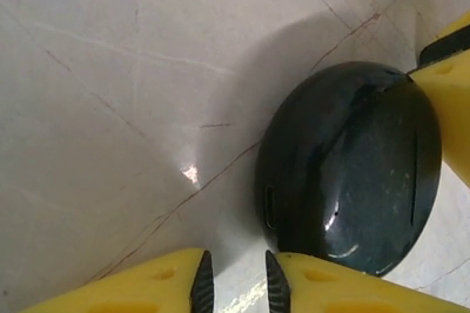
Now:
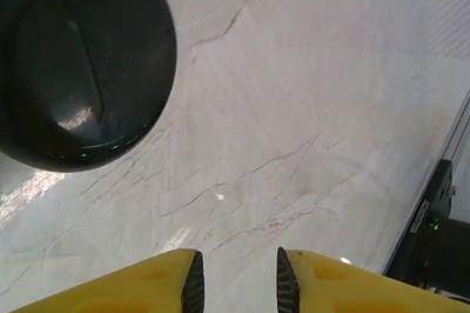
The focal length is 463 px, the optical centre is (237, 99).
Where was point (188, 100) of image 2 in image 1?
hidden
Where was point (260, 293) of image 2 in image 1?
out of view
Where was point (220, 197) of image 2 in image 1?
hidden
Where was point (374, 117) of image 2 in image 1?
out of view
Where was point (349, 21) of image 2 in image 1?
out of view
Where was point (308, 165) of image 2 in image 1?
out of view
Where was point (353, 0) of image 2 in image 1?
out of view
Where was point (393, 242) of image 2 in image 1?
out of view
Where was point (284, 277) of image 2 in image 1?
on the gripper
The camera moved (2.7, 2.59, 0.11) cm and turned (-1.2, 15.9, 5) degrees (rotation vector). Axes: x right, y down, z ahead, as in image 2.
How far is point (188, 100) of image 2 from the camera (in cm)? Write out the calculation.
In image 1: hidden, so can't triangulate
Depth ≈ 14.5 cm
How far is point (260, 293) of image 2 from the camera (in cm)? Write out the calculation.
In image 1: out of view, so can't triangulate
Depth ≈ 19.7 cm
